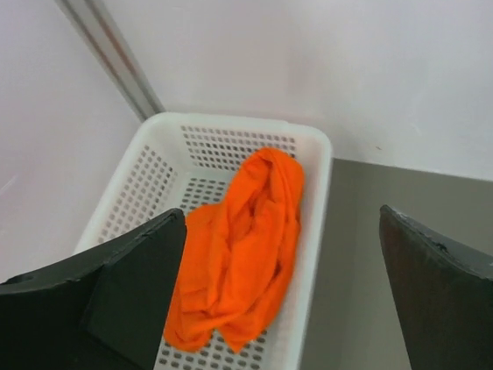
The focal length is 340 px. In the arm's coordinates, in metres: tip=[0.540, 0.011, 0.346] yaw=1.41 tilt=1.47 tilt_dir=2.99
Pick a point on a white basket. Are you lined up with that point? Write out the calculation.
White basket: pixel (181, 160)
Spot straight below the gripper: (300, 317)
Error right in the picture ≈ -0.177 m
Error up in the picture ≈ 0.238 m
Picture right, in the arm's axes = (cos(yaw), sin(yaw)) = (cos(1.41), sin(1.41)) = (0.160, 0.987)
Picture up, in the arm's axes = (-sin(yaw), cos(yaw)) = (-0.987, 0.160)
Move = error right · picture right + error up · picture up = -0.177 · (0.160, 0.987) + 0.238 · (-0.987, 0.160) = (-0.263, -0.137) m
Target = tip + move = (0.540, 0.011) + (-0.263, -0.137) = (0.277, -0.126) m
Length of the move = √((-0.263)² + (-0.137)²) = 0.297 m
Lined up (within 0.02 m)? 0.297 ≥ 0.02, so no
